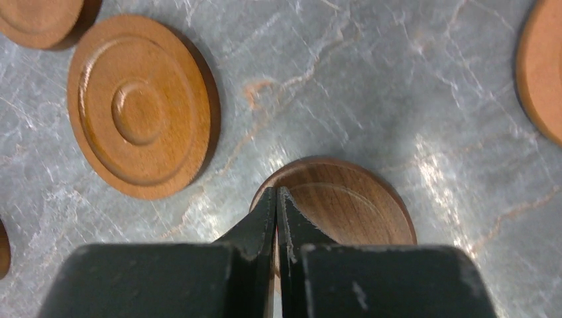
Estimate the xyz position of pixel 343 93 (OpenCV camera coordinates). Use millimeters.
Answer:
(31, -32, 138)

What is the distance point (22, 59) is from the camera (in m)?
0.208

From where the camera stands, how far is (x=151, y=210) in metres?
0.197

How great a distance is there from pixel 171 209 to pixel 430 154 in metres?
0.157

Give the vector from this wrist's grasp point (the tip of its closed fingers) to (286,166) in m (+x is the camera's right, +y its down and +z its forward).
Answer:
(0.005, -0.014, 0.003)

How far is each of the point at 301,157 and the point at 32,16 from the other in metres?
0.198

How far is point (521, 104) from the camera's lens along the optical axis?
0.115 meters

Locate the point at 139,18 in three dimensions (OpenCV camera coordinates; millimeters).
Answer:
(-76, -77, 155)

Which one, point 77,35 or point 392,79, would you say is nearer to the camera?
point 392,79

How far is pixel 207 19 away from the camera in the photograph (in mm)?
153

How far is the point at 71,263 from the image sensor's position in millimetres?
33

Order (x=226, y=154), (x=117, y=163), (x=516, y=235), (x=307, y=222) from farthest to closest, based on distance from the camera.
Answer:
(x=117, y=163)
(x=226, y=154)
(x=516, y=235)
(x=307, y=222)

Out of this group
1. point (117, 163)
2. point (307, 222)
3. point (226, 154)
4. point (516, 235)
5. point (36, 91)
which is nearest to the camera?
point (307, 222)

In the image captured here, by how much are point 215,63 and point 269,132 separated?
1.90 inches

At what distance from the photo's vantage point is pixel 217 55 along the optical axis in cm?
15.6

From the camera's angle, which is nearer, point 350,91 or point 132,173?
point 350,91

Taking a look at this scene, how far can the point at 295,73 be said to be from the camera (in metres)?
0.144

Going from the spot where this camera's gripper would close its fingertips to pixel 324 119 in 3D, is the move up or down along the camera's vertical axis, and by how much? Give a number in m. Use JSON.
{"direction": "up", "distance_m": 0.037}

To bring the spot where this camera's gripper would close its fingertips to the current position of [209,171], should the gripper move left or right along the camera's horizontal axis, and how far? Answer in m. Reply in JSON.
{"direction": "left", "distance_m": 0.041}

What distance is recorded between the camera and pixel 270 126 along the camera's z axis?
0.506ft

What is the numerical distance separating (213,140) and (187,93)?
2.9cm

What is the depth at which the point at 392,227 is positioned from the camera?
0.135 meters

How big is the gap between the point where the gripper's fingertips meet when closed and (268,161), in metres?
0.019

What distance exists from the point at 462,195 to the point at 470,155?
1.9 centimetres

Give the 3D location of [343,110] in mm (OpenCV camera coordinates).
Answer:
(31, -24, 140)

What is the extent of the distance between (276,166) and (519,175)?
111 millimetres
